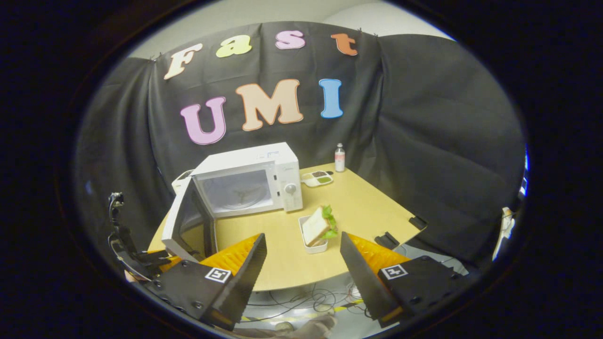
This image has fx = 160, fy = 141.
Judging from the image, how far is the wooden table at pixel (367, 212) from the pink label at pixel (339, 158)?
42.6 centimeters
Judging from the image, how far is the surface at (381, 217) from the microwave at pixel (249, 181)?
68.3 centimeters
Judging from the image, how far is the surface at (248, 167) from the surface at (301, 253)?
37.3 centimeters
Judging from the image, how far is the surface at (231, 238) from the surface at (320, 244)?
32.8 centimeters
